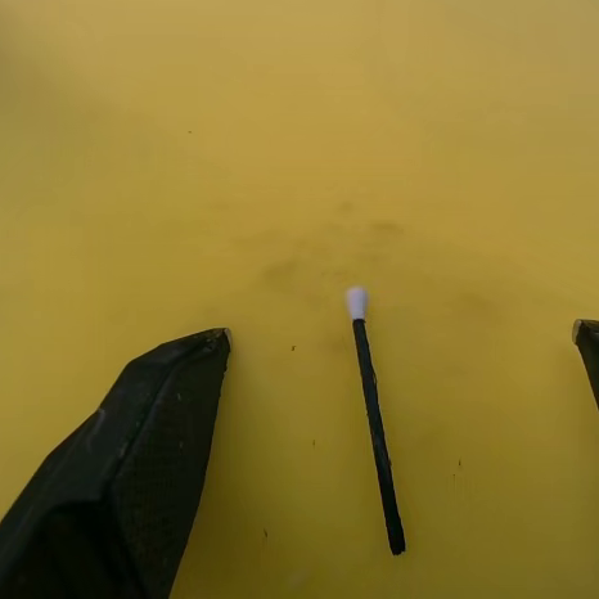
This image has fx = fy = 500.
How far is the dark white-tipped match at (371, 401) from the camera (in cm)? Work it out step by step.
Actual span ~ 5.5 cm
Edge pixels: (354, 287), (396, 555)
Span in the image = sqrt((396 - 354)**2 + (555 - 287)**2) = 271 px
Depth = focal length * actual span / span in the image = 500 * 5.5 / 271 = 10.1 cm
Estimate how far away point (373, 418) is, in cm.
10.1
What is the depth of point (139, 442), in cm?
6.3
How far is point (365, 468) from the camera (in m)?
0.095
